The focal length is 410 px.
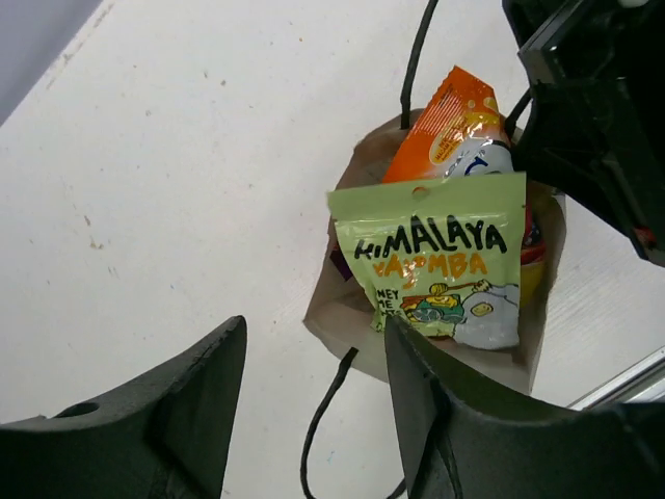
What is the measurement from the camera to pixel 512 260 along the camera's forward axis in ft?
0.617

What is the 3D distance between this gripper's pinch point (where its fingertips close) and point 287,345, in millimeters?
318

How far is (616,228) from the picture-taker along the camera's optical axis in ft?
0.493

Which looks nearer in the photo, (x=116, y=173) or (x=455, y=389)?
(x=455, y=389)

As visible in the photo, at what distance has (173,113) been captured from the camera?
486mm

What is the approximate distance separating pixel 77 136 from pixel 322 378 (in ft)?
1.462

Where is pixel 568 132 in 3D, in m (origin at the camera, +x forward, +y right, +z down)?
(0.145, 0.083, -0.043)

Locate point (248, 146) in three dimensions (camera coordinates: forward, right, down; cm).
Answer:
(45.9, -10.3, -12.1)

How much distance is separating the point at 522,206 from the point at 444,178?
3.6cm

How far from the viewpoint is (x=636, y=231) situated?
125mm

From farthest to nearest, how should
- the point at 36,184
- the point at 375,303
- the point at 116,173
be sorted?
1. the point at 36,184
2. the point at 116,173
3. the point at 375,303

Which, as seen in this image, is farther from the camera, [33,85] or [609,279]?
[33,85]

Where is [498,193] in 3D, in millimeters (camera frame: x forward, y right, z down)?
(176, 69, -26)

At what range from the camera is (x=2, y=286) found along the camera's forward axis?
0.571m

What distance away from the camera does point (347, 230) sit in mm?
205

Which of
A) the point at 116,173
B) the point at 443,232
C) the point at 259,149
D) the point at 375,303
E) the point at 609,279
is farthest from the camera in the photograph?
the point at 116,173

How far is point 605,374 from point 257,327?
0.351 metres

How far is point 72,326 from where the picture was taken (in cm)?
53.6

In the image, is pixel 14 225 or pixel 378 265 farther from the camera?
pixel 14 225

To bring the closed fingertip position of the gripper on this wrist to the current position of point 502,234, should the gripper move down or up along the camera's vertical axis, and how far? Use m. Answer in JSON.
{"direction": "up", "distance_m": 0.033}

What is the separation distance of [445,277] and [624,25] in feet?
0.434

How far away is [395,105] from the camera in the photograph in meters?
0.414

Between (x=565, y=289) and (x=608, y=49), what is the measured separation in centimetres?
34.0

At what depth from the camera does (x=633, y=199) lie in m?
0.116

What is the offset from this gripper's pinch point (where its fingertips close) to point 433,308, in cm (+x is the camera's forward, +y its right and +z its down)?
(6.1, 5.7, 0.4)

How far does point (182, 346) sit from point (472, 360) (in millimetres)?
382

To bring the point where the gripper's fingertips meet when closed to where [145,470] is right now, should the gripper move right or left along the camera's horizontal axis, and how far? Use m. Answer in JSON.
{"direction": "left", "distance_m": 0.023}
